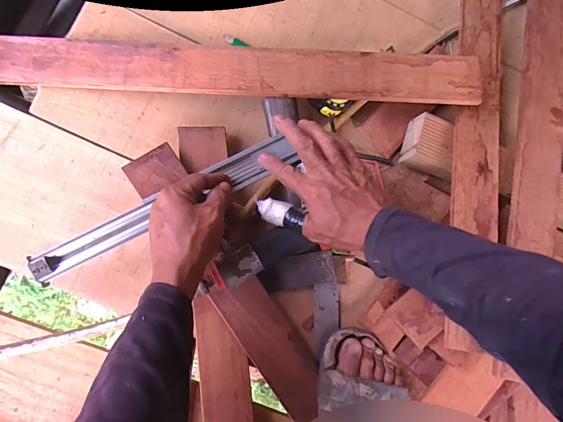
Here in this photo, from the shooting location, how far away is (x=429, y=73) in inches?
18.60

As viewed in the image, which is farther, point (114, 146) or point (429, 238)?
point (114, 146)

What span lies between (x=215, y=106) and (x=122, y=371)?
0.364 meters

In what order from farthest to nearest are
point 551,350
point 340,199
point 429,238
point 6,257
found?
point 6,257 > point 340,199 > point 429,238 > point 551,350

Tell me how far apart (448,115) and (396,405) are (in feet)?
1.297

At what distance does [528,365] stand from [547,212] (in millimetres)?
285

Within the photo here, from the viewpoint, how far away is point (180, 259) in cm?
32.8

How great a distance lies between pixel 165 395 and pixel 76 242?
0.748ft

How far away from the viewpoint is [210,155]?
472 mm

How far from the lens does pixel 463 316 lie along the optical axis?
321 millimetres

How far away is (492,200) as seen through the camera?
0.479 metres

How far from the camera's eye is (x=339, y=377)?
17.82 inches

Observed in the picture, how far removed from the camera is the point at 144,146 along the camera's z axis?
0.489m

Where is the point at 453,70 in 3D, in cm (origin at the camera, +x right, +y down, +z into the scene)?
(22.5, -18.5, 47.4)

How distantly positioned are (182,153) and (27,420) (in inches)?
15.48

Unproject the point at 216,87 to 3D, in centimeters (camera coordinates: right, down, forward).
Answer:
(-8.6, -16.4, 46.8)

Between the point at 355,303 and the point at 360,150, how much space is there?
226mm

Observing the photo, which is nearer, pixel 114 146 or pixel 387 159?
pixel 114 146

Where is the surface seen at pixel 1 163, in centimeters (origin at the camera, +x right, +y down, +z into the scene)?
(-36.9, -6.3, 46.0)

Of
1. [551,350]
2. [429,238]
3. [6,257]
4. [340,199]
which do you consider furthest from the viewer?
[6,257]

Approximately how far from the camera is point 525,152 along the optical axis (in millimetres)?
494

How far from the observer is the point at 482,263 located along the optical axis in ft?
0.996
